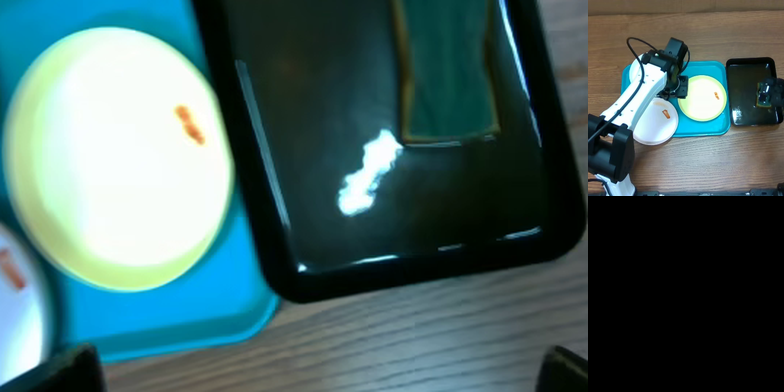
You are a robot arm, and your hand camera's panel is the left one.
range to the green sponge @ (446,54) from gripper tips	21.4 centimetres.
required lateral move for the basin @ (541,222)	Right.
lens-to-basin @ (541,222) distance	28.1 centimetres.
